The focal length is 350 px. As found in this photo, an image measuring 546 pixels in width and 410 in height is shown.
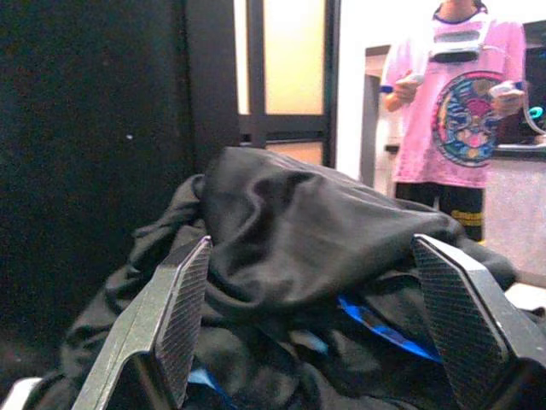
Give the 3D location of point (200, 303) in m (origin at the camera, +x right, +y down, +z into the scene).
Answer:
(-0.021, 0.029, 0.097)

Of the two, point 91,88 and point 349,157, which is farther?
point 349,157

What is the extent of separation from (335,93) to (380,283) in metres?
0.962

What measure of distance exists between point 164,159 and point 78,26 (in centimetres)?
15.3

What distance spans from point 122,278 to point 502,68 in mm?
1238

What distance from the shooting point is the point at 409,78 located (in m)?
1.140

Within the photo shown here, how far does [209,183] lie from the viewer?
0.730 feet

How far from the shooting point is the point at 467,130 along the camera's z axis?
1103 mm

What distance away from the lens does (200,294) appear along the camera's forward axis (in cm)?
9.9

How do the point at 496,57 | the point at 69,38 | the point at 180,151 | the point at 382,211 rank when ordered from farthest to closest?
the point at 496,57
the point at 180,151
the point at 69,38
the point at 382,211

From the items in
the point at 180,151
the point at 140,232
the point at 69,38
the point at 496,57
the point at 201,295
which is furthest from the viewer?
the point at 496,57

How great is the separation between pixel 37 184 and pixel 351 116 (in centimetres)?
100.6

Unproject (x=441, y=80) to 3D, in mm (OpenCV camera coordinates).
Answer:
(544, -388, 1107)

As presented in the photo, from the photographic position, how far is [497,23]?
1.052m

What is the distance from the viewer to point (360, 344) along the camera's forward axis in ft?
0.596

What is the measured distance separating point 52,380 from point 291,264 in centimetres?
21.6

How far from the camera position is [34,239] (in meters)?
0.304

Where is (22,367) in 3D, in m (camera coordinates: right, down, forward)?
(-0.225, 0.150, 0.304)

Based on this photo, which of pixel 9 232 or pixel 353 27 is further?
pixel 353 27

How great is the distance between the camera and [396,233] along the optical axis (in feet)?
0.634

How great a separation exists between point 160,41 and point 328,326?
0.352 meters

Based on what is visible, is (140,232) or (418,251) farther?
(140,232)

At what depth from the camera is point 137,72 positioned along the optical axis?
36.6 centimetres
